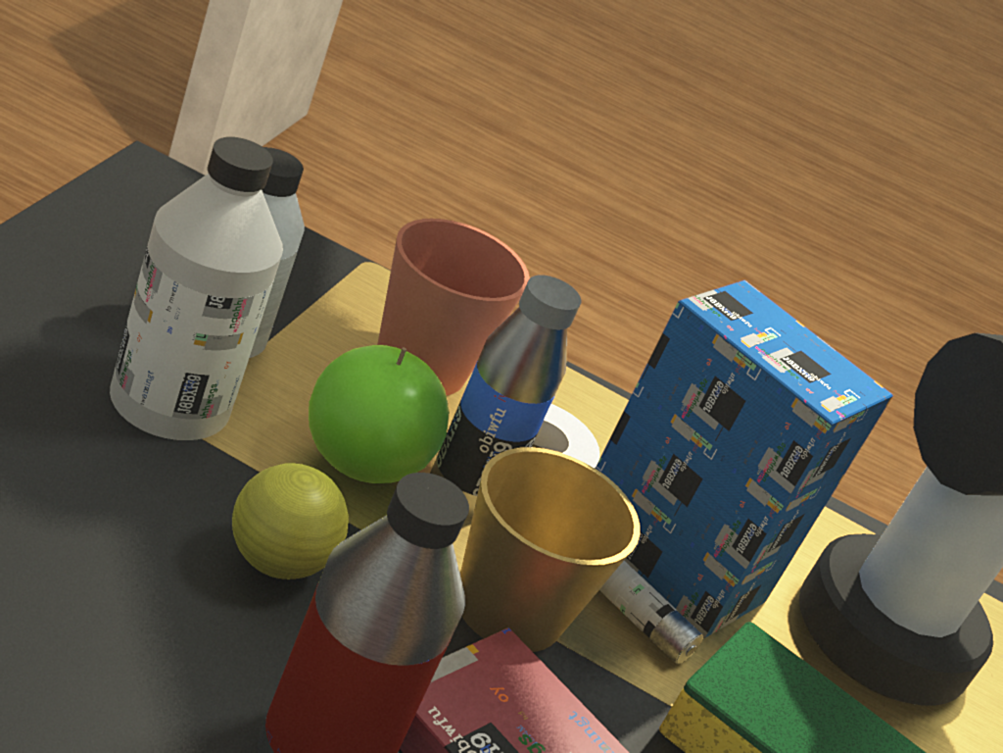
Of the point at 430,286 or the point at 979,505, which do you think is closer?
the point at 979,505

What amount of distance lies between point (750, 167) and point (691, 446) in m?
2.31

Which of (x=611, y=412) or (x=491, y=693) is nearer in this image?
(x=491, y=693)

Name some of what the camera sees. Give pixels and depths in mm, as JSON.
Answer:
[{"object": "cup", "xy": [441, 310], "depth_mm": 900}, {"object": "bottle", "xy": [200, 299], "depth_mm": 782}]

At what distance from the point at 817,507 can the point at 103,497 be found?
0.38m

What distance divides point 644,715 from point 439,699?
5.15 inches

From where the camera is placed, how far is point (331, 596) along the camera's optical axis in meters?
0.62

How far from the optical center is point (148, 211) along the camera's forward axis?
100.1 centimetres

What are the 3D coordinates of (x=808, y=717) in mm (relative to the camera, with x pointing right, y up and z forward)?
(152, -169, 776)

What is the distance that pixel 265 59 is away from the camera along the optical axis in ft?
7.45

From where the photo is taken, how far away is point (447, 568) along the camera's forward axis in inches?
24.50

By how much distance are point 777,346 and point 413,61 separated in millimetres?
2192

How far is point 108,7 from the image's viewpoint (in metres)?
2.65

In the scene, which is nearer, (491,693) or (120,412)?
(491,693)

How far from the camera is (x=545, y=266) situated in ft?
8.08

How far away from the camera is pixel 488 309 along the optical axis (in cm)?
90.3

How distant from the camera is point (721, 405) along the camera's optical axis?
2.668 feet

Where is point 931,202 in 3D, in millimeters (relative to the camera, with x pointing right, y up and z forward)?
(891, 361, 3247)
